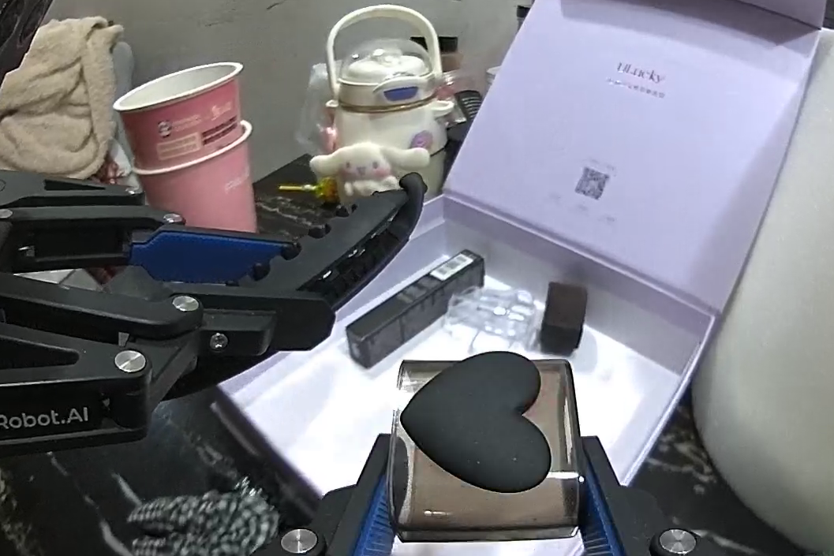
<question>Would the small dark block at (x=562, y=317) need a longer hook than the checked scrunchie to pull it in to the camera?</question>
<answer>yes</answer>
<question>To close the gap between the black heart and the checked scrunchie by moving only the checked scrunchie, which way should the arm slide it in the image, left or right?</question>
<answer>right</answer>
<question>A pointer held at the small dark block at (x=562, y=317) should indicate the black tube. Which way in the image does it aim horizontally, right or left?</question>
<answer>left</answer>
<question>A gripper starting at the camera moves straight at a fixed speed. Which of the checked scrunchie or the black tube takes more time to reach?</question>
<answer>the black tube</answer>
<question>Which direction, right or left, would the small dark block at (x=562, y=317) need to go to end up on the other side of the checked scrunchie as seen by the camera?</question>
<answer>left</answer>
